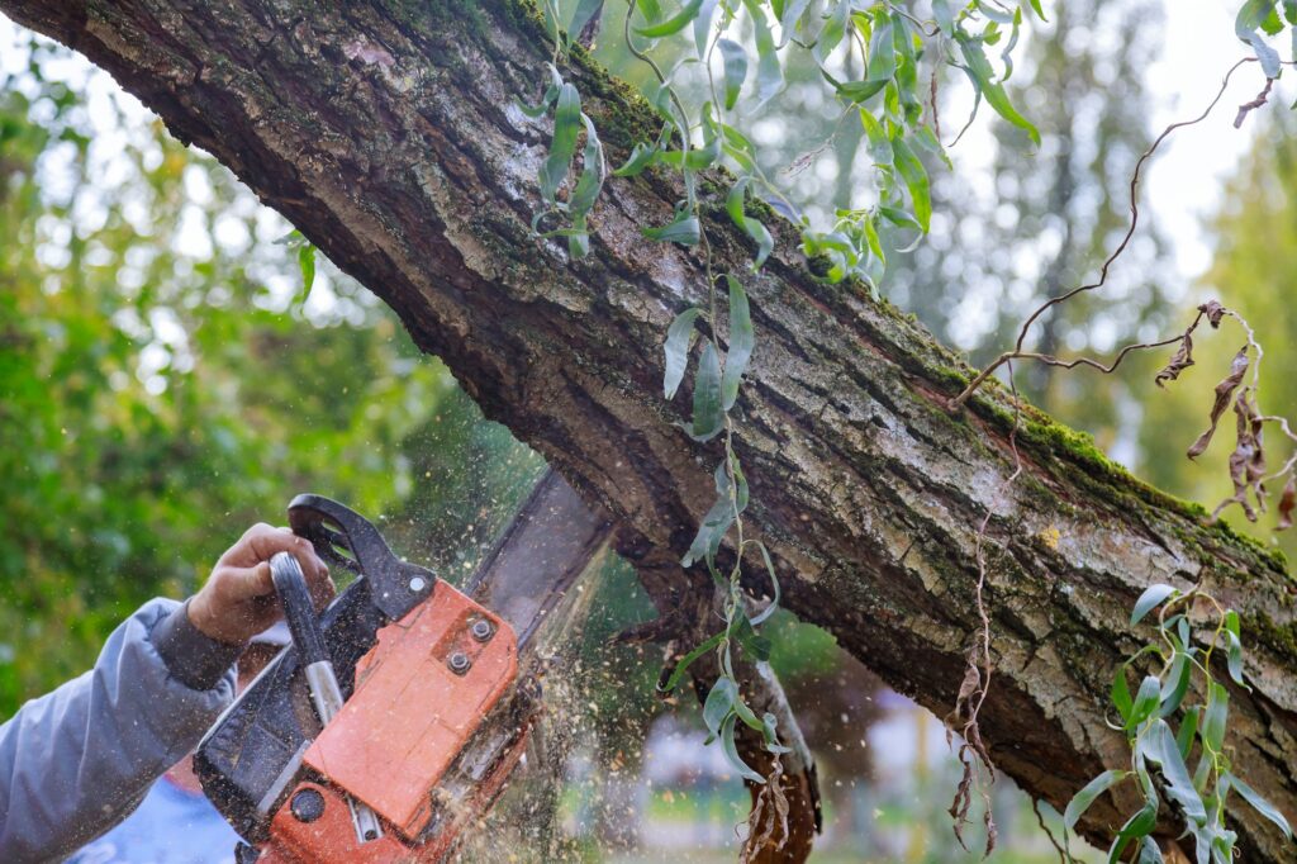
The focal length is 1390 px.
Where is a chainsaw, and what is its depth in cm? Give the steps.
Pixel: (393, 689)
Edge pixels: (237, 860), (573, 490)
Span in the image = sqrt((573 - 237)^2 + (860 - 490)^2) = 500 px
Real span: about 36.9 cm
Depth = focal length * real span / span in the image = 1390 * 36.9 / 500 = 102.6 cm
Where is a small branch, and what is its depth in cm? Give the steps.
Pixel: (1106, 262)
Edge pixels: (959, 406), (1244, 57)
Span in the image = sqrt((1244 - 959)^2 + (406 - 57)^2) = 451 px
Real span: about 29.1 cm
Depth = focal length * real span / span in the image = 1390 * 29.1 / 451 = 89.7 cm
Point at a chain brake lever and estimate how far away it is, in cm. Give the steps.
Pixel: (360, 552)
Edge pixels: (293, 498), (421, 601)
Span in the image = sqrt((421 - 293)^2 + (601 - 498)^2) = 164 px
Real span: about 12.5 cm
Depth = focal length * real span / span in the image = 1390 * 12.5 / 164 = 105.9 cm
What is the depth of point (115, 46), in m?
0.859
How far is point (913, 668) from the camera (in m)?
0.972
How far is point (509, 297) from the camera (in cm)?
90.6
